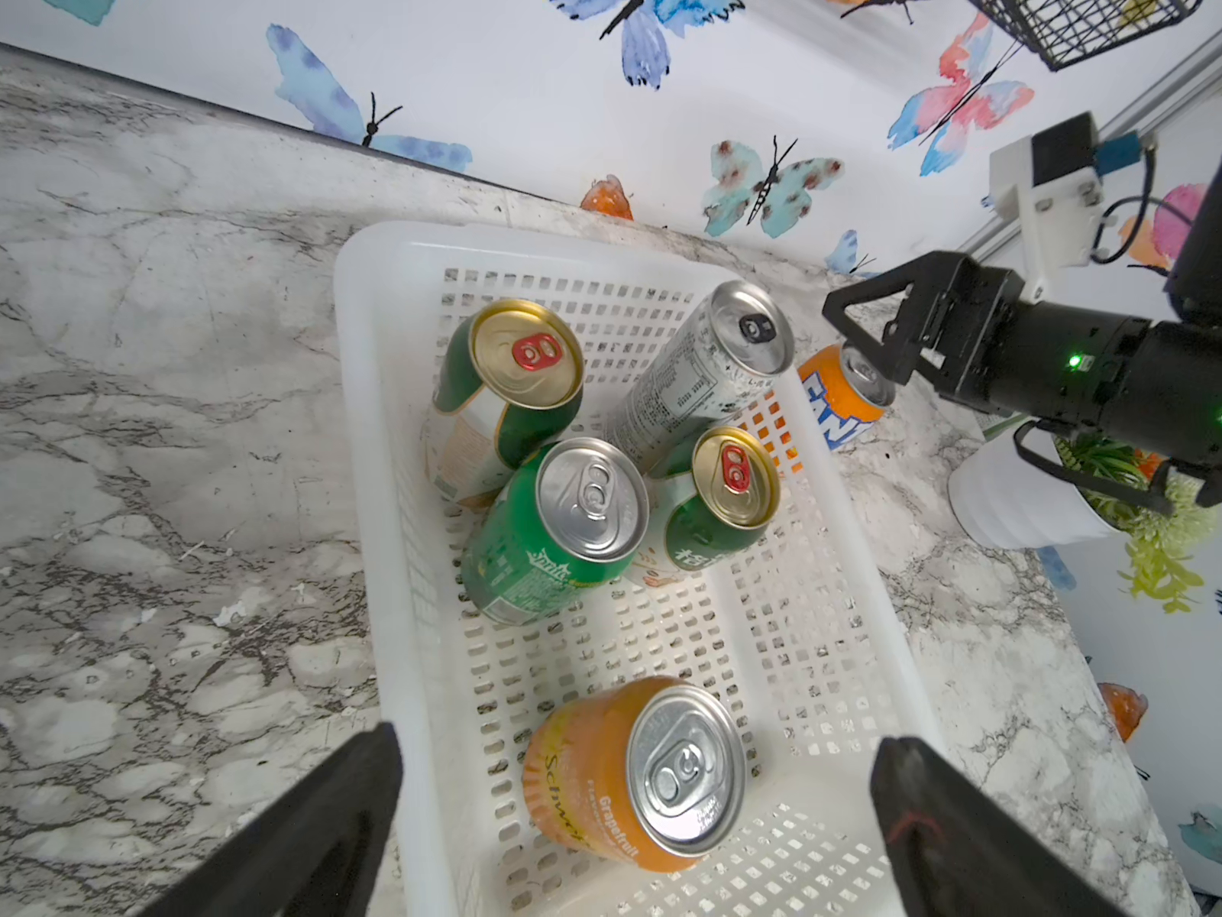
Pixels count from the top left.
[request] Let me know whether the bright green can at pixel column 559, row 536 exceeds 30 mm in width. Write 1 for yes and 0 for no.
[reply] 1
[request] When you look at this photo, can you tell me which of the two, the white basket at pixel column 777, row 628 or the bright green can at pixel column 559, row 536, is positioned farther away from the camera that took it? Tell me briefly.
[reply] The white basket is further.
